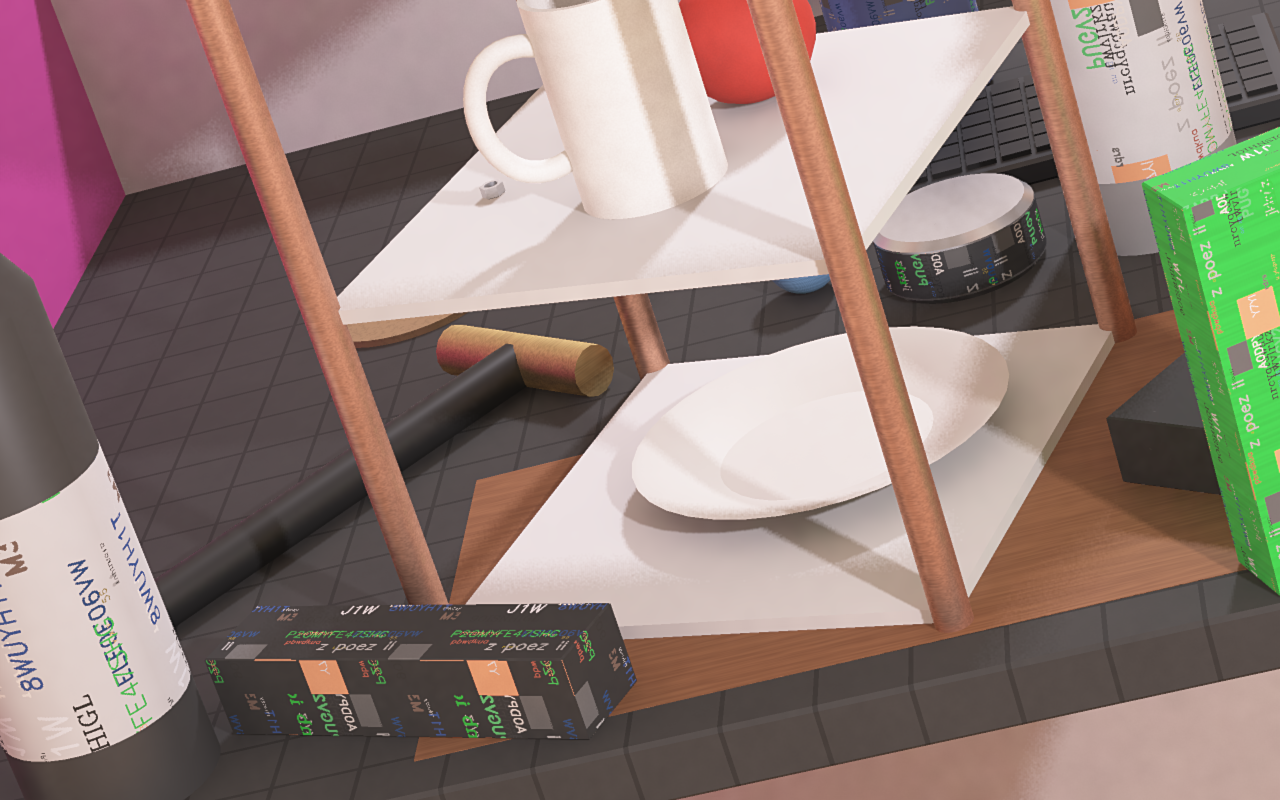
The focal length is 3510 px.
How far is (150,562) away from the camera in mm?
1766

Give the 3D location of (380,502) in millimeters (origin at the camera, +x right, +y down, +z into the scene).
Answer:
(-114, 45, 1544)

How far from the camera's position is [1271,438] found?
1.381 m

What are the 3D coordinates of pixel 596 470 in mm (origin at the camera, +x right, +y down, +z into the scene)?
(-21, 34, 1690)

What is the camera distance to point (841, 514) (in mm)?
1572

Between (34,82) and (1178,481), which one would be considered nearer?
(1178,481)

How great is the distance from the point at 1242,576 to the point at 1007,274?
1.166 feet

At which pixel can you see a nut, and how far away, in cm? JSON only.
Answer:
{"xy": [492, 189], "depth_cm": 157.9}

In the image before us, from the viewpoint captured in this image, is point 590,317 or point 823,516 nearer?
point 823,516

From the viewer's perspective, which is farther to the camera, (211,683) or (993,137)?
(993,137)

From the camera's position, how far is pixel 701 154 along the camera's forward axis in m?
1.506

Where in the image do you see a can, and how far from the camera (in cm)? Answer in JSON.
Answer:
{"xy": [960, 239], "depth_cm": 174.4}

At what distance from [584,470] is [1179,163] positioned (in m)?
0.329

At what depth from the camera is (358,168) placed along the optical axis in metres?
2.218

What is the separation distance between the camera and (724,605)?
1526 mm

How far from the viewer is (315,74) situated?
226.3 centimetres

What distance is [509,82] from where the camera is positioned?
2255 millimetres

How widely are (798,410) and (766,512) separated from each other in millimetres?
125

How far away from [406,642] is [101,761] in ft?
0.460
